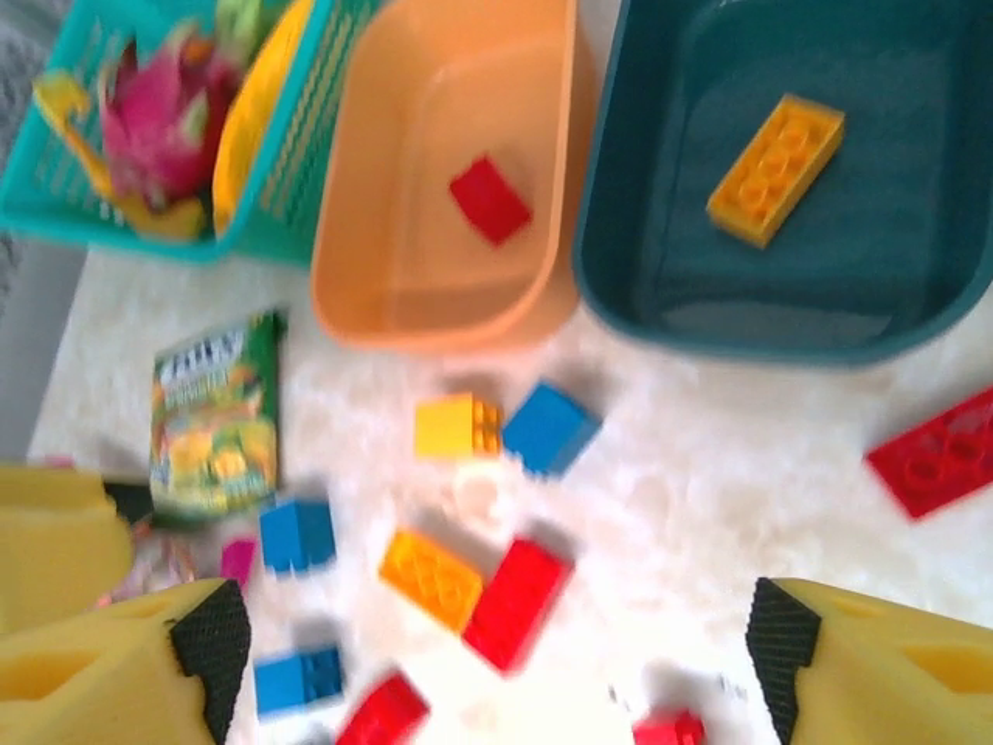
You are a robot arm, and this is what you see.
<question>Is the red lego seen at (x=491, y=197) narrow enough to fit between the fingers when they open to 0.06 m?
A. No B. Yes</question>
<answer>B</answer>
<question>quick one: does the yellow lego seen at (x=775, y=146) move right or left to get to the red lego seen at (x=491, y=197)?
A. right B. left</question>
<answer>B</answer>
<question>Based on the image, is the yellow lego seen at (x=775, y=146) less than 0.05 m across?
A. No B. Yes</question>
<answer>B</answer>
